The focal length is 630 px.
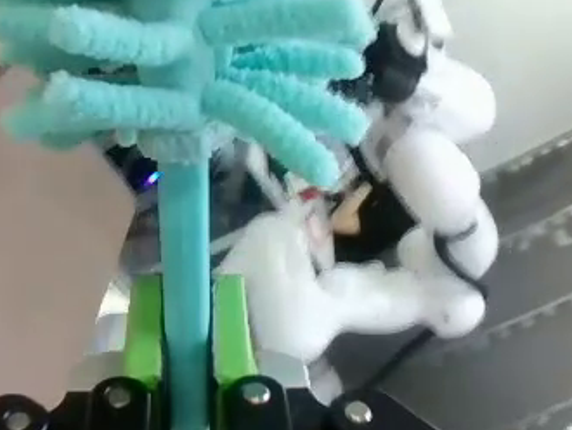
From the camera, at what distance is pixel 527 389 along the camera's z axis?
296.9 cm

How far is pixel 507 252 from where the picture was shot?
362.0 centimetres

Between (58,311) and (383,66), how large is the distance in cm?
52.2

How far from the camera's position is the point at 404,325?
1112 millimetres

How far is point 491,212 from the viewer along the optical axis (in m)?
3.894

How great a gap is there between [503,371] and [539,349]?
224 millimetres

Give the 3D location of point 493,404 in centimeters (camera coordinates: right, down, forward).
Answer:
(106.5, 96.6, 300.3)

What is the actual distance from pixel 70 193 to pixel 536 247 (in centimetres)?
320.1

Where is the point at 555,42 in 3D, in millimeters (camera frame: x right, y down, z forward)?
(1695, -1014, 3565)

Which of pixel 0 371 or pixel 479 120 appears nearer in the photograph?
pixel 0 371

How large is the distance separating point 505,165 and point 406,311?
10.868ft

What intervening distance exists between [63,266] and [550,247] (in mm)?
3246

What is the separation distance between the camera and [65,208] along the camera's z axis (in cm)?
90.2

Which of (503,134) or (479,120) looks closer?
(479,120)

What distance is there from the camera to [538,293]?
3323 millimetres

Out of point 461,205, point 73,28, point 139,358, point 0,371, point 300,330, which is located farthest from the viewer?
point 300,330

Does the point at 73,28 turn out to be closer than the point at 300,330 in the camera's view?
Yes

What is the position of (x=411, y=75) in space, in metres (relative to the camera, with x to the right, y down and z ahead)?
(0.147, -0.157, 0.705)

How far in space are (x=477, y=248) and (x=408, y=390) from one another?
2.535 m

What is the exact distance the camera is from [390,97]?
2.381 feet

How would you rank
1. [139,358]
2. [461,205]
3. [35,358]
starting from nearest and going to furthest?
[139,358], [35,358], [461,205]

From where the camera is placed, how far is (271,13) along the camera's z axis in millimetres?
101

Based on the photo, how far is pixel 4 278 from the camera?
73.0 centimetres
